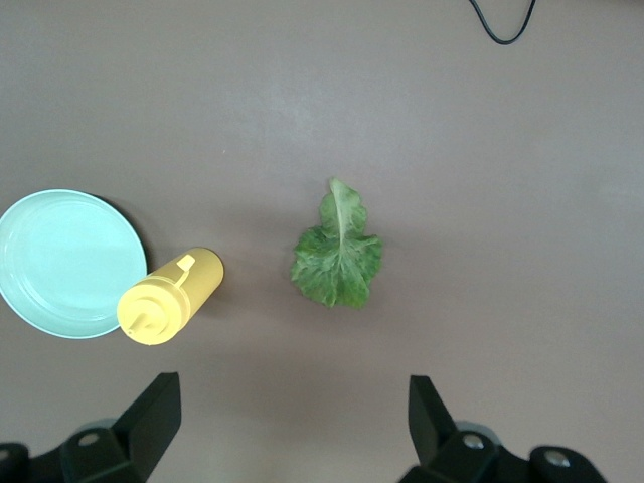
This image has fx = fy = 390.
**If this photo were mirrored by mistake, on which side of the yellow squeeze bottle seen at (157, 307) would the green lettuce leaf appear, left or right?**
left

**Which of the yellow squeeze bottle seen at (157, 307) or the green lettuce leaf would come nearer the other if slid leftward in the camera's view?**
the green lettuce leaf

